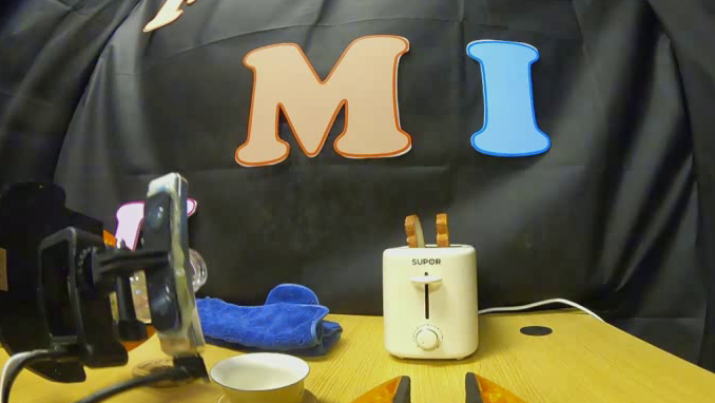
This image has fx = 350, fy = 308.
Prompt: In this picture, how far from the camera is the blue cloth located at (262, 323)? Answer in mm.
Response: It's roughly 487 millimetres from the lens.

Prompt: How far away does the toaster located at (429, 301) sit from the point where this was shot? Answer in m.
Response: I'd estimate 0.399 metres.

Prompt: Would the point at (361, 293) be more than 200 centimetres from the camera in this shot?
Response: No

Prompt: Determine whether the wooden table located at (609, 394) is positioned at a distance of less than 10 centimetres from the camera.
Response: No

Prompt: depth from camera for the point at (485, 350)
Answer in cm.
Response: I'd say 41.7 centimetres.

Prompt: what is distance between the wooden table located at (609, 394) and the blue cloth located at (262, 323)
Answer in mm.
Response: ~479 millimetres

